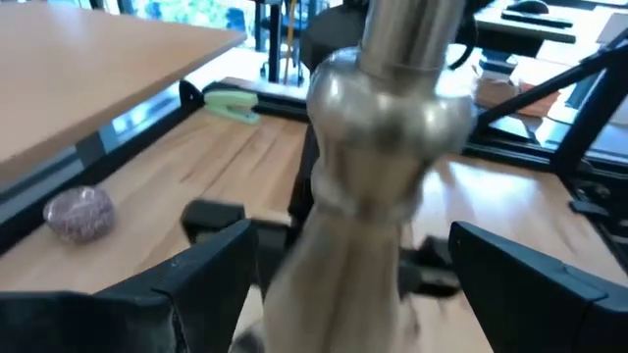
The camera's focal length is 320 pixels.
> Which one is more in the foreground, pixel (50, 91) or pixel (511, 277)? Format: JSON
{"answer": "pixel (511, 277)"}
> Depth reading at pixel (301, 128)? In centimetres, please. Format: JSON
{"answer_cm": 68.0}
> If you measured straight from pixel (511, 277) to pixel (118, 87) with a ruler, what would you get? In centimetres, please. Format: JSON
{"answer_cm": 65.7}
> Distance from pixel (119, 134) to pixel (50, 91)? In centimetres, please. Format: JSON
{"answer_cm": 13.8}
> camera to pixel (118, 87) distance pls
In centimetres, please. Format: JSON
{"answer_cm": 56.1}
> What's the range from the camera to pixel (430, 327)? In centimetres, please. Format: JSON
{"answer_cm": 32.9}
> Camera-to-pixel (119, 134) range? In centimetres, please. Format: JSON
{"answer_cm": 51.5}
